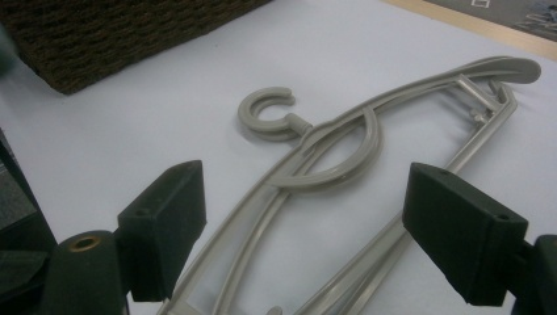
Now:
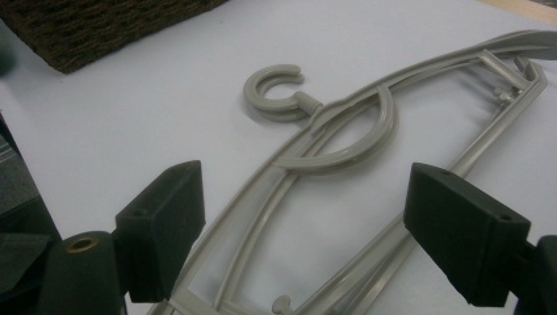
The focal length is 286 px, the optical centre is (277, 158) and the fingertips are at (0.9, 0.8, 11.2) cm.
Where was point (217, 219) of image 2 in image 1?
[214, 236]
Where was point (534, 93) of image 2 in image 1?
[505, 114]
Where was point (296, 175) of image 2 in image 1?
[287, 193]
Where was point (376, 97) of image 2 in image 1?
[362, 118]
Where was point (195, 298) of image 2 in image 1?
[193, 311]
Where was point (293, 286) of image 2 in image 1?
[285, 298]
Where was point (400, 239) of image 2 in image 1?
[387, 248]
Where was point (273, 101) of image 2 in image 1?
[266, 122]
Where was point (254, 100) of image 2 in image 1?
[248, 121]
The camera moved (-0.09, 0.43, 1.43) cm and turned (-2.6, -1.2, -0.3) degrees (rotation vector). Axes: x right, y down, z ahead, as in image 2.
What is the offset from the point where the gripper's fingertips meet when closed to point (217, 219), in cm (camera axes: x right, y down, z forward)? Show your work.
In image 1: (214, 236)
Lens distortion: small
With the camera's turn undone = (214, 236) rotated by (2.6, 1.2, 0.3) degrees = (221, 222)
Parallax in x = 221 − 217 = 4 px, too small to triangulate
Estimated depth ≈ 18.5 cm
Right of the camera = (x − centre x) × depth / focal length = (217 − 277) × 18.5 / 286 = -3.9 cm
Down from the camera = (y − centre y) × depth / focal length = (219 − 158) × 18.5 / 286 = 3.9 cm
Offset = (right, down, depth) − fingertips = (-3.9, 3.9, 18.5) − (0.9, 0.8, 11.2) = (-4.8, 3.1, 7.3) cm
Between the fingers? no
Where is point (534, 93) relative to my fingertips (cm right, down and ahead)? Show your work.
In image 1: (505, 114)
Lens distortion: small, but there's too little parallax to triangulate reliably
Estimated depth ≈ 22.2 cm
Right of the camera ≈ 20.1 cm
Down from the camera ≈ -5.1 cm
Offset = (right, down, depth) − fingertips = (20.1, -5.1, 22.2) − (0.9, 0.8, 11.2) = (19.2, -5.9, 11.0) cm
Between the fingers? no
